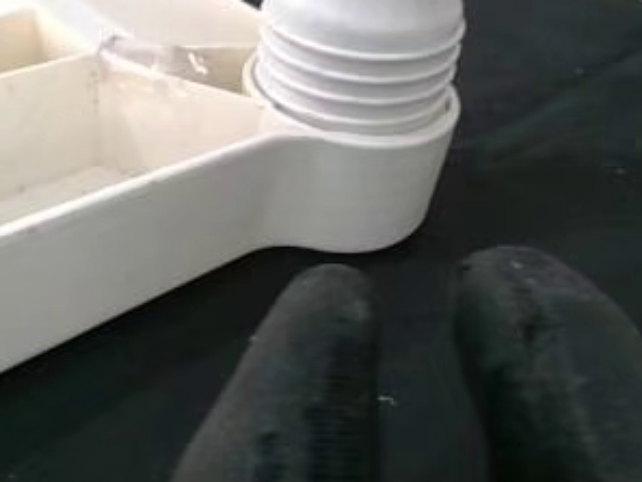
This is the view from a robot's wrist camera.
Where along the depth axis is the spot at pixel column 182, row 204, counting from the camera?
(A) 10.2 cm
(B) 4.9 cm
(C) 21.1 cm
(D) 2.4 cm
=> C
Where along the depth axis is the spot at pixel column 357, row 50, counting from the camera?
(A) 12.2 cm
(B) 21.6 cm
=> B
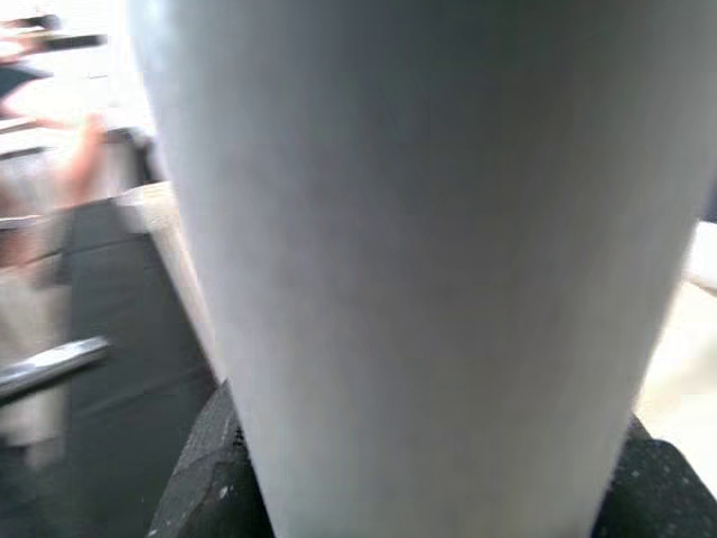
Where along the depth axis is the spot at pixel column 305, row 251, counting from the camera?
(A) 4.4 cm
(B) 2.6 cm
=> A
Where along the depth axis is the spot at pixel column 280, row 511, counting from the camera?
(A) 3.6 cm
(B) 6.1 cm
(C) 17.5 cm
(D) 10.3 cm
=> B
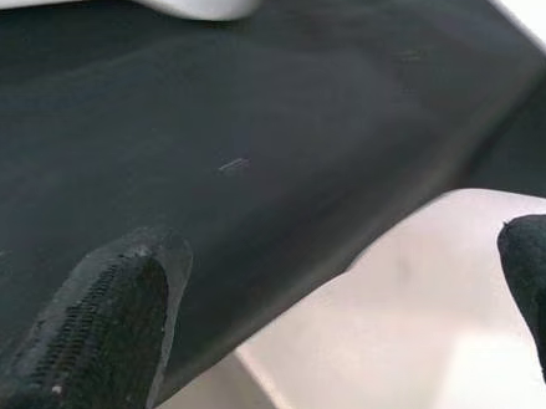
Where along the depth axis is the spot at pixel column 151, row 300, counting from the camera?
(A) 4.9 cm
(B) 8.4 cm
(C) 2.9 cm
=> B
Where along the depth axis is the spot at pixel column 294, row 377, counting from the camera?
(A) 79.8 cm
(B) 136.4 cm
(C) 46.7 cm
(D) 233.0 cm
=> A
